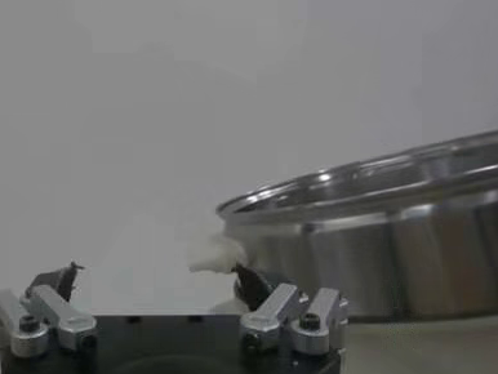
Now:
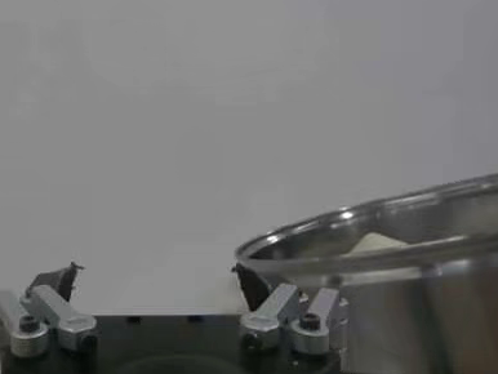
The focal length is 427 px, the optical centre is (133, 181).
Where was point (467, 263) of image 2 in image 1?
[429, 208]
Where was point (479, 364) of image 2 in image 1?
[434, 299]
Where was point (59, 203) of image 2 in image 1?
[45, 166]
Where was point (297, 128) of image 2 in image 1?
[280, 94]
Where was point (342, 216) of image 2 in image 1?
[320, 178]
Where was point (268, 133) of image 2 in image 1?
[252, 99]
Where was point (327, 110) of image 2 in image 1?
[310, 76]
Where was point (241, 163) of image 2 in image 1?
[225, 128]
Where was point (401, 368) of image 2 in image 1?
[365, 306]
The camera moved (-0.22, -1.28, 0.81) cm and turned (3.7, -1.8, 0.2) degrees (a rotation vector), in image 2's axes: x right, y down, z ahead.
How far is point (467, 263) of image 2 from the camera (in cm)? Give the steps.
Same point in image 1: (429, 208)
Lens distortion: too large to triangulate
Depth by eye: about 20.6 cm
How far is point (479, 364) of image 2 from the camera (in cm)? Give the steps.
Same point in image 1: (434, 299)
Lens distortion: small
Without the rotation = (434, 299) rotated by (-3.7, 1.8, -0.2) degrees = (462, 331)
Parallax in y = 331 - 364 = -33 px
Pixels from centre = 331 - 181 = 150 px
Depth = (focal length * move down - pixels from centre * move ahead) / parallax = (427 * (-1.28) - 150 * 0.81) / (-33) = (-546.56 - 121.5) / (-33) = -668.06 / (-33) = 20.2 cm
